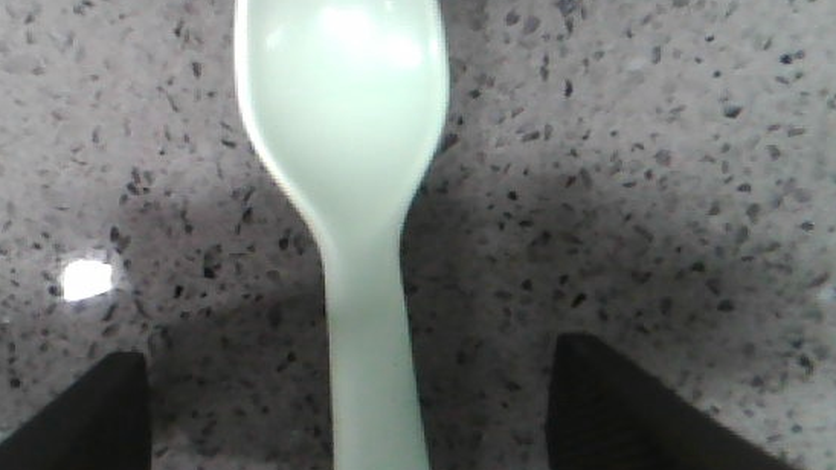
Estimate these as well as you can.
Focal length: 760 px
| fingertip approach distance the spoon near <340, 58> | 2.0 centimetres |
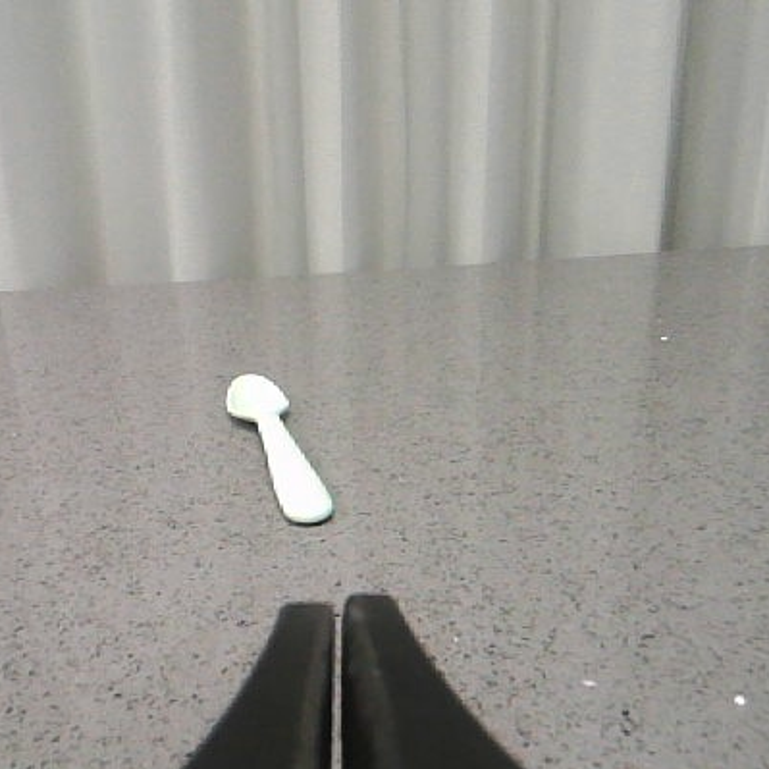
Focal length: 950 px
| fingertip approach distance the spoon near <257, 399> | 37.1 centimetres |
